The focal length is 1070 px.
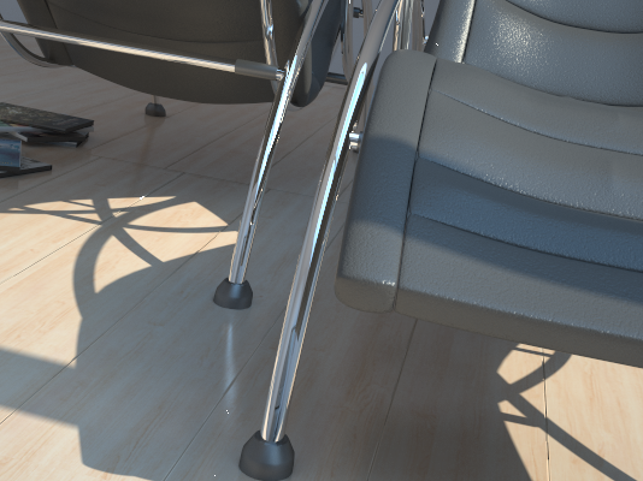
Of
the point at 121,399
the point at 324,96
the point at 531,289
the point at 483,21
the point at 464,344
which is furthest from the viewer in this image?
the point at 324,96

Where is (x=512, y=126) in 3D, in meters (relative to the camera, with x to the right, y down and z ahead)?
(0.27, -0.16, 1.51)

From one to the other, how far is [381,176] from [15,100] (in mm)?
2638

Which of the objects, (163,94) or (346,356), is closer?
(346,356)

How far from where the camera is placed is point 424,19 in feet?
8.00

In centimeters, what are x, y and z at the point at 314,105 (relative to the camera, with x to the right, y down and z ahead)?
(-3, -58, 458)

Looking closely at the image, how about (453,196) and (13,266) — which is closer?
(453,196)

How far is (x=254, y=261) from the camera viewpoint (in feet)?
7.67

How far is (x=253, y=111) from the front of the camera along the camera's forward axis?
13.8 ft

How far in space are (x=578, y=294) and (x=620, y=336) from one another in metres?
0.08

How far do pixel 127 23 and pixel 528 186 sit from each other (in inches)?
51.9

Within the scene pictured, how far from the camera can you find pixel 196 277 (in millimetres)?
2181

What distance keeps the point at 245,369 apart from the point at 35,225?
805 millimetres

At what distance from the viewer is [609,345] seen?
117cm

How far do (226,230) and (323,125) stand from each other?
5.42ft

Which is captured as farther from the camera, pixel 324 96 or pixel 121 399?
pixel 324 96

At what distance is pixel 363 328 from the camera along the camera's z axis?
2035mm

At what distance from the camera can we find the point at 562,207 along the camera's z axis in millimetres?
1368

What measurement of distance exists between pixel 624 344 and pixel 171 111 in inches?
117

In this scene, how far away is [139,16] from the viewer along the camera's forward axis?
7.78 ft

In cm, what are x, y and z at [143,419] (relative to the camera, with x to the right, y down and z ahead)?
(-25, 25, 155)

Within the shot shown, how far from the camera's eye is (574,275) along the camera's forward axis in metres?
1.24

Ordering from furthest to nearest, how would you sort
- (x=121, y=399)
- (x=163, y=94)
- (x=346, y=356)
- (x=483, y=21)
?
(x=163, y=94), (x=483, y=21), (x=346, y=356), (x=121, y=399)
